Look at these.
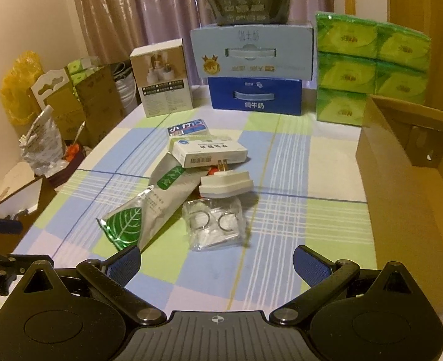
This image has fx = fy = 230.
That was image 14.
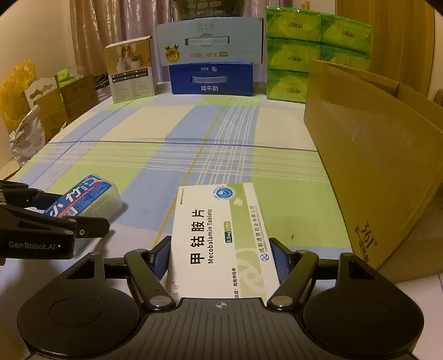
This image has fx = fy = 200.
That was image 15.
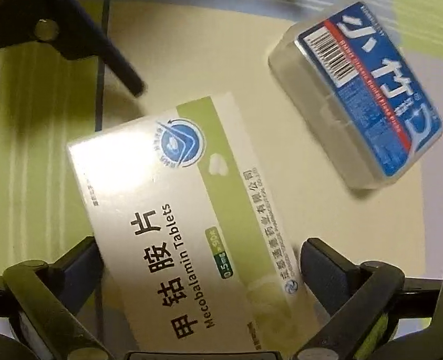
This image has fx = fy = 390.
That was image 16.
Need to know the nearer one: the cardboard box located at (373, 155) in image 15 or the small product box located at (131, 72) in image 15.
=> cardboard box
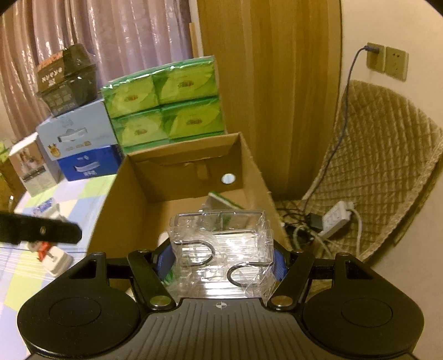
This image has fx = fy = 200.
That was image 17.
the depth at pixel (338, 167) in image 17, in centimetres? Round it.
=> 65
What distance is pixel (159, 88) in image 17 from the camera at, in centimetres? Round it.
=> 39
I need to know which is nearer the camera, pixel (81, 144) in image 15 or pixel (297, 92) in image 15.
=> pixel (81, 144) in image 15
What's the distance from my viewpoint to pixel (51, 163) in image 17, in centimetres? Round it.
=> 52
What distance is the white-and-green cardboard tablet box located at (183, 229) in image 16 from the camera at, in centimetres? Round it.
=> 12
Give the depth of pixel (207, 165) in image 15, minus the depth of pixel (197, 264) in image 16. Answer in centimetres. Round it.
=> 14
